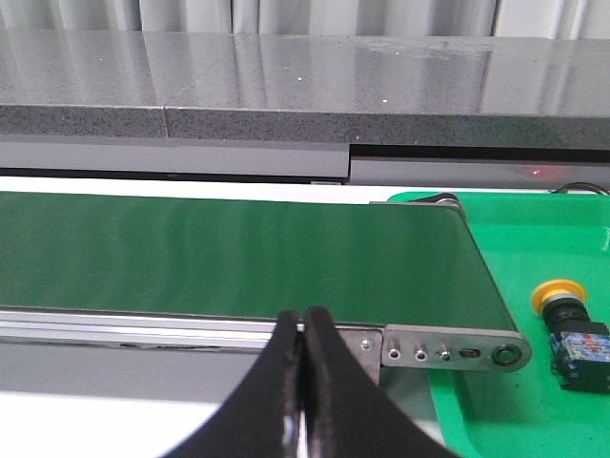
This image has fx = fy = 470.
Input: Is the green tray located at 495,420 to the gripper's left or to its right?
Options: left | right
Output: right
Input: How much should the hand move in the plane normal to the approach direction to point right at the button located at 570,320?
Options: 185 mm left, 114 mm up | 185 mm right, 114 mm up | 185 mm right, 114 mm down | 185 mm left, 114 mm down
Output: 185 mm right, 114 mm down
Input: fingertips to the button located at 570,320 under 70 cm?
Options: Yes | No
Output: Yes
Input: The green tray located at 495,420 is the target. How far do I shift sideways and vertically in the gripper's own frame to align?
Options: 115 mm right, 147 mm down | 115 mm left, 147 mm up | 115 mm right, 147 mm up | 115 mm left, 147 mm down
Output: 115 mm right, 147 mm down
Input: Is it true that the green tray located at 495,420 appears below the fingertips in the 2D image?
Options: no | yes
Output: yes
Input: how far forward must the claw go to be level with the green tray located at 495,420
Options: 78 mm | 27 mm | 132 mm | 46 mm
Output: 132 mm
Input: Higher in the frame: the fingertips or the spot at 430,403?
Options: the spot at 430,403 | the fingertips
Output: the fingertips
